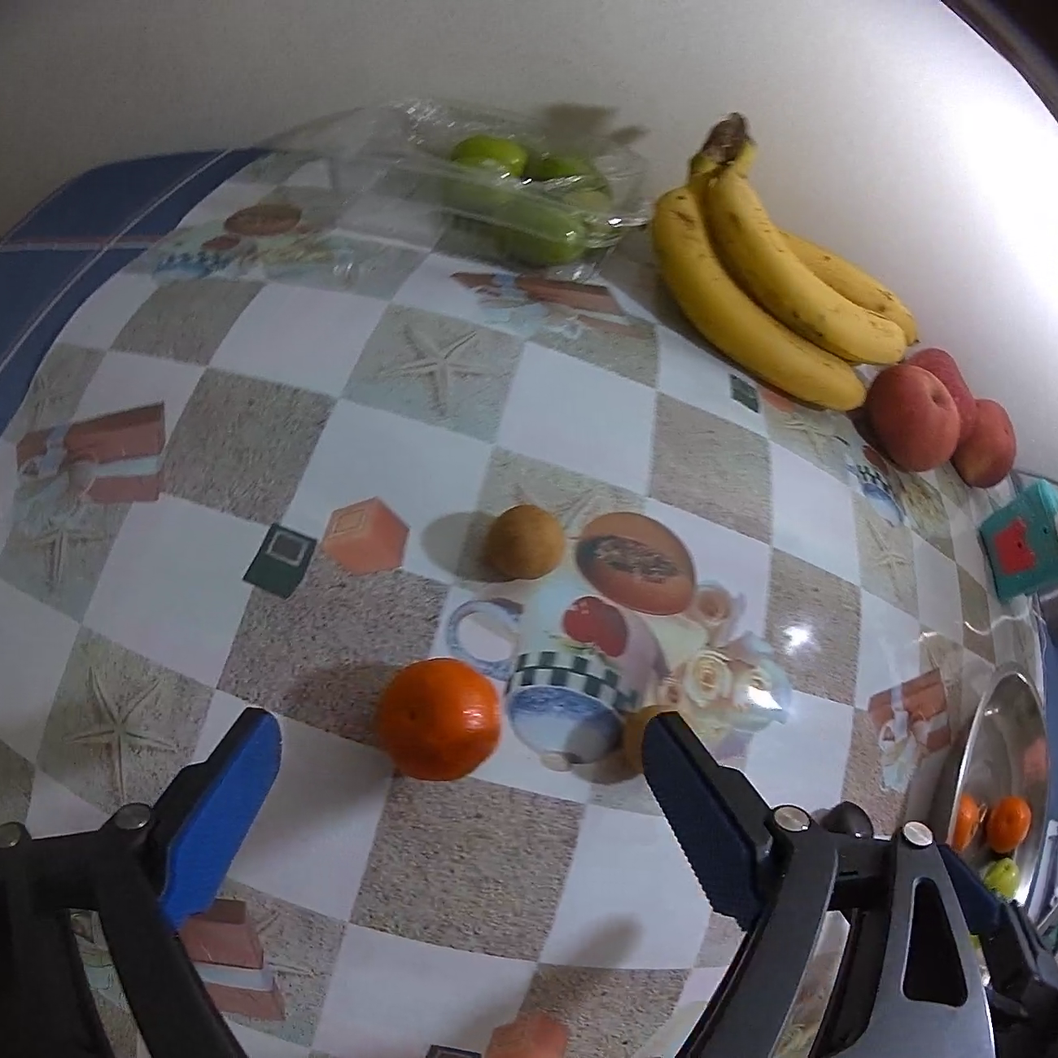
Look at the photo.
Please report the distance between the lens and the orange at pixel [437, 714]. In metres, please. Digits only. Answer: 0.131
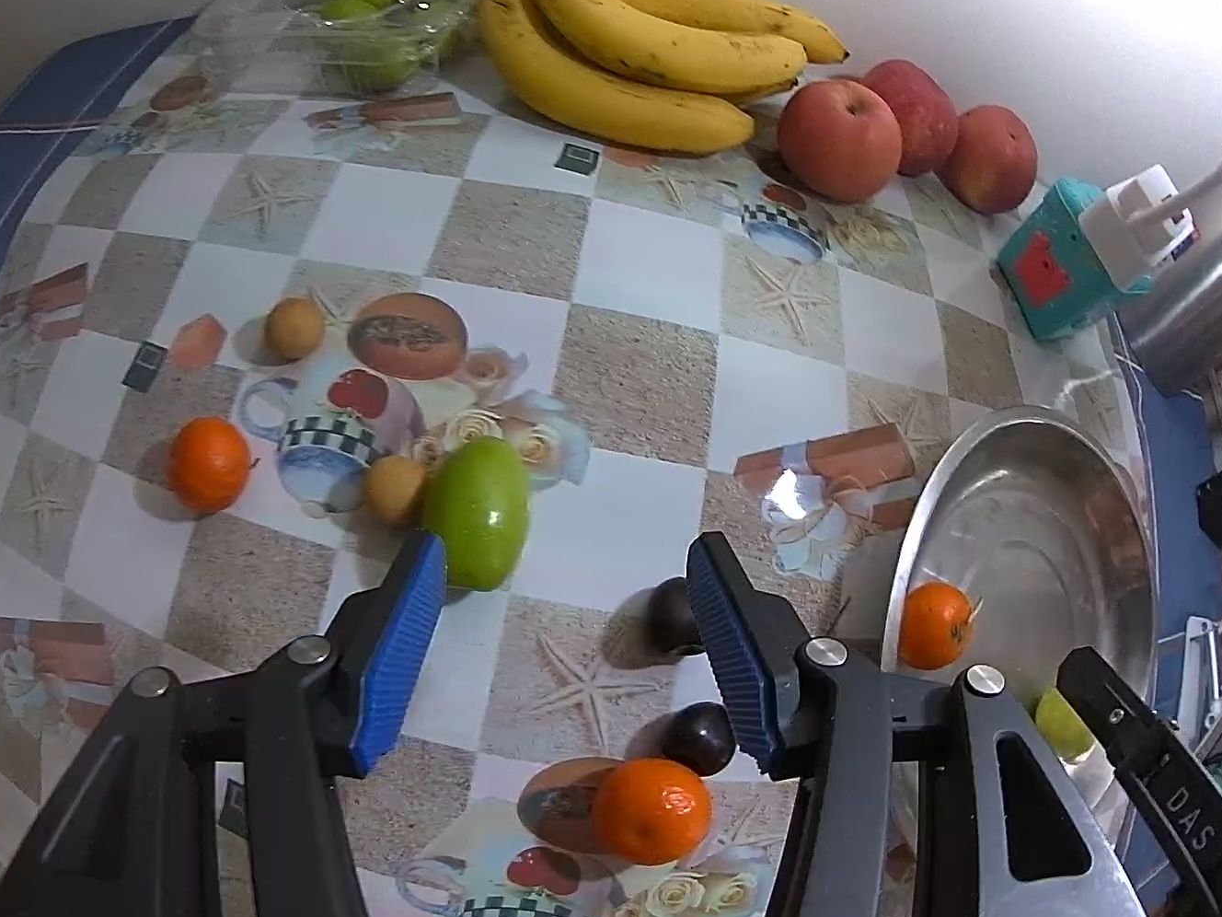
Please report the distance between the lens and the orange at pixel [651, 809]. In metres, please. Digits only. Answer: 0.138
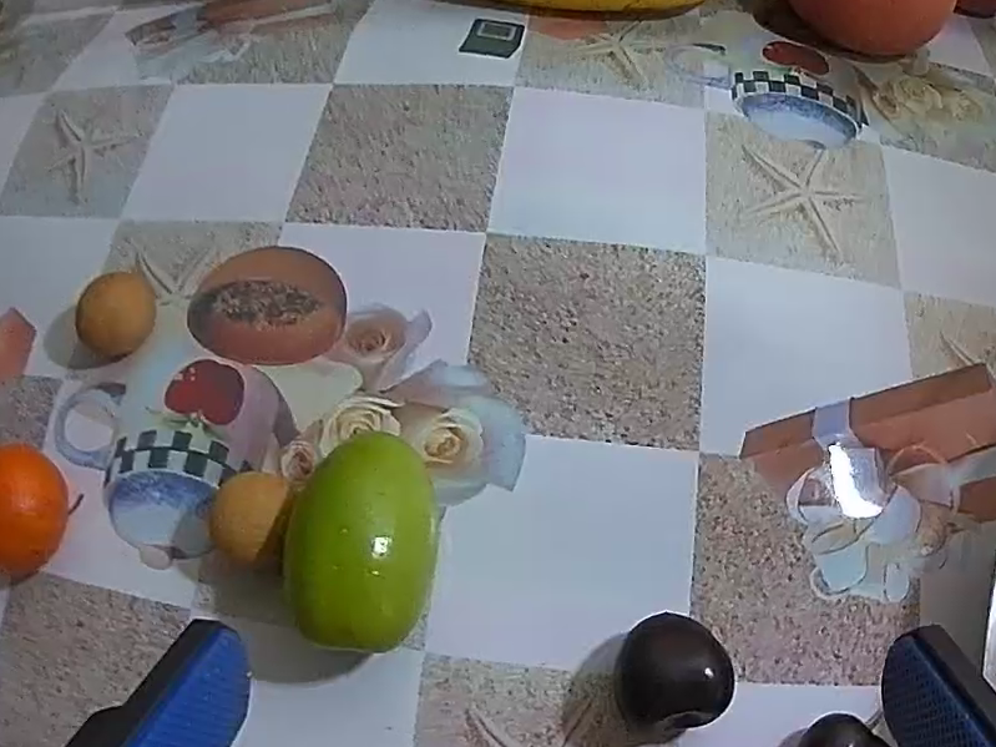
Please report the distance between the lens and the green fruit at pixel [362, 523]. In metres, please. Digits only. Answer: 0.165
